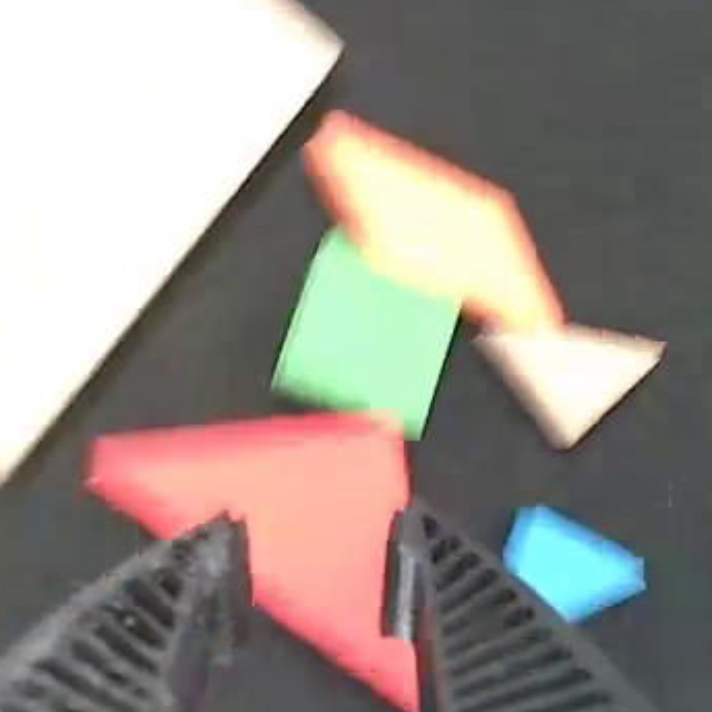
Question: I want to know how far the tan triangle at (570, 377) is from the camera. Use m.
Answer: 0.221 m

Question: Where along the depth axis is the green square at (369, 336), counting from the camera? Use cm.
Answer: 20.3 cm

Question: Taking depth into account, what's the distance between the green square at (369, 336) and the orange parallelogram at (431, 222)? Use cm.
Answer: 3.1 cm

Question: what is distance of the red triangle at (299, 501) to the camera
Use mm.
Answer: 192 mm

